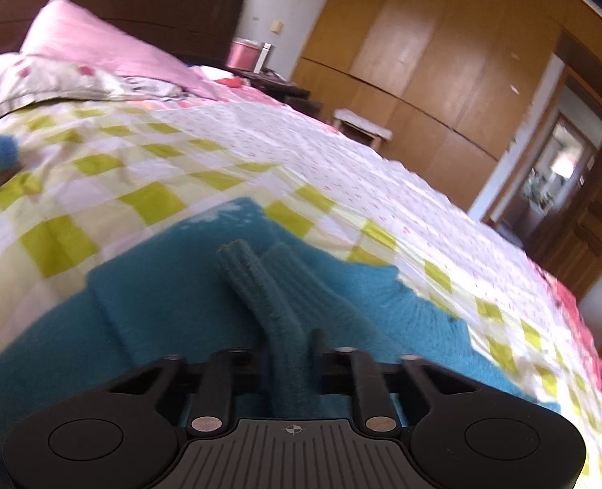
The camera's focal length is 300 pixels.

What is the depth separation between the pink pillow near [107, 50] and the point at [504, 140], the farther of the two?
Depth difference is 108.9 cm.
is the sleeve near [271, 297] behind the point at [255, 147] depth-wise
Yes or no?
no
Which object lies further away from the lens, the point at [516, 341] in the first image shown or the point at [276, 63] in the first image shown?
Looks like the point at [276, 63] in the first image shown.
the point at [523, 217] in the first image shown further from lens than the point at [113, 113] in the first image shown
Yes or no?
yes
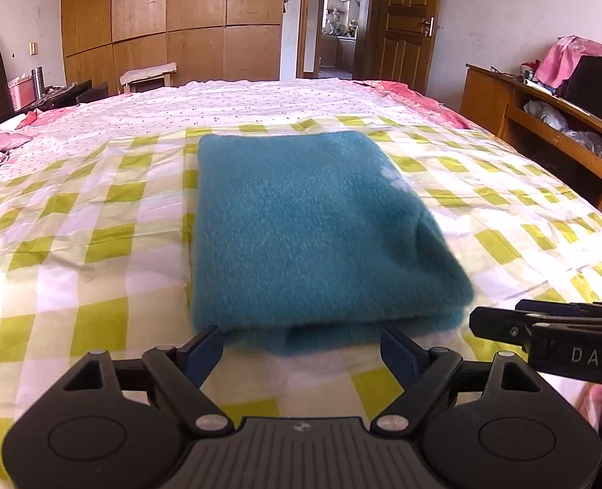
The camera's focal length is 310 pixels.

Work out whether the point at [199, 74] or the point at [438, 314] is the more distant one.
The point at [199, 74], I'd say.
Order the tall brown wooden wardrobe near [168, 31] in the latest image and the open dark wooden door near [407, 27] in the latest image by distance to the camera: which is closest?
The tall brown wooden wardrobe, I think.
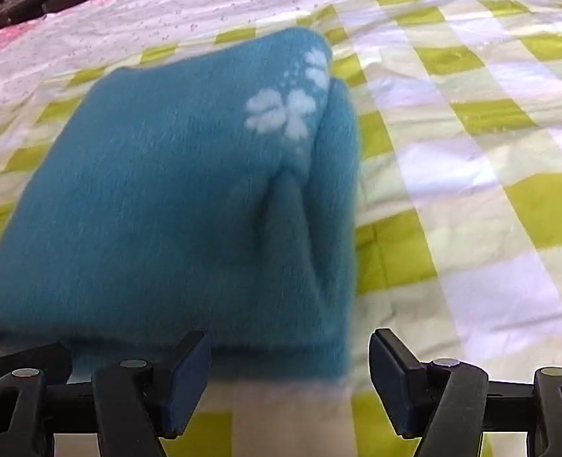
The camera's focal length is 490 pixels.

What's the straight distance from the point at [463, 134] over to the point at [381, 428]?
It comes to 21.7 cm.
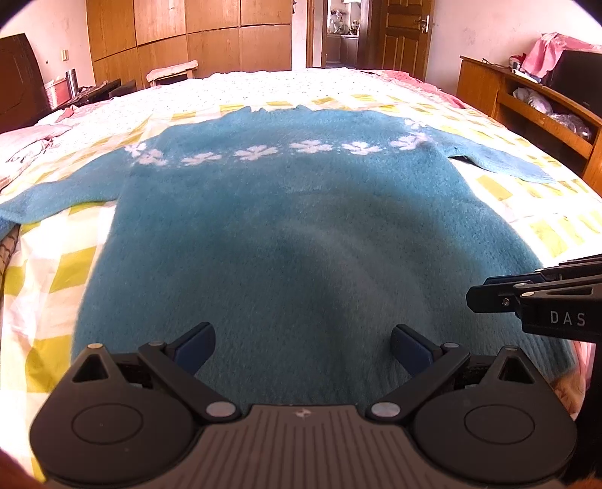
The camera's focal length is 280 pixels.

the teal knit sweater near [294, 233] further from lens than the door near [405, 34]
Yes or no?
no
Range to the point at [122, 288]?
18.4 cm.
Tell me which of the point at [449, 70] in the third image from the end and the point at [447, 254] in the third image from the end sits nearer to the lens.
That's the point at [447, 254] in the third image from the end.
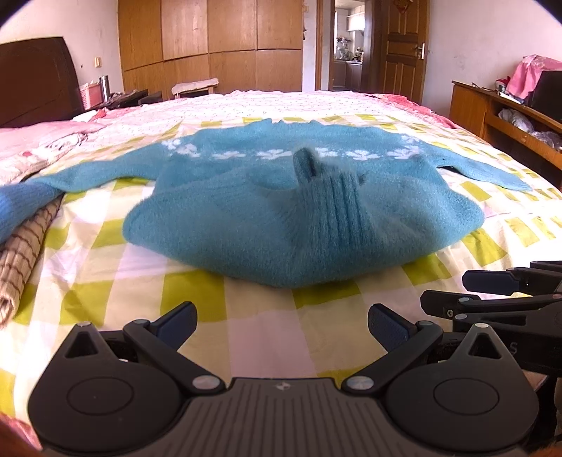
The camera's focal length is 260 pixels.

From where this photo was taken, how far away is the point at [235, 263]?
Around 20.9 cm.
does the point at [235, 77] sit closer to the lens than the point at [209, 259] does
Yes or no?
no
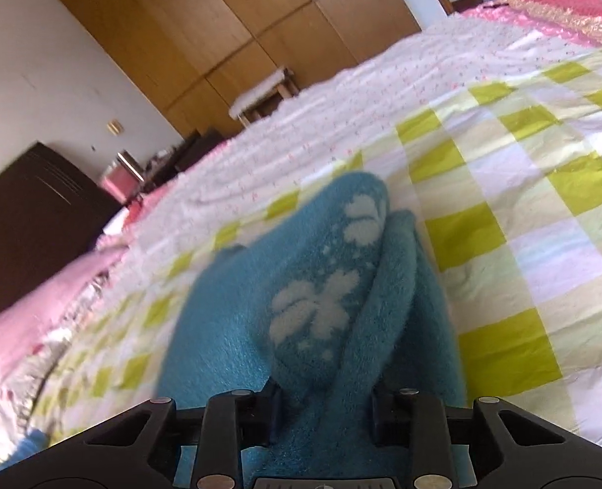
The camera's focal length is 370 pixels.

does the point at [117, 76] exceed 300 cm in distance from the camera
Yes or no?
no
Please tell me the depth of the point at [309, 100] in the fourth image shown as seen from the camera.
Estimated at 59.6 cm.
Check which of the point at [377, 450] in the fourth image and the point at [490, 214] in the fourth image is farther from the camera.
The point at [490, 214] in the fourth image sits farther back.
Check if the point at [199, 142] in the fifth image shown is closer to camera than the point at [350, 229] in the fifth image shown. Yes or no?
no
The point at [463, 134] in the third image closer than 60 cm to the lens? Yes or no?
yes
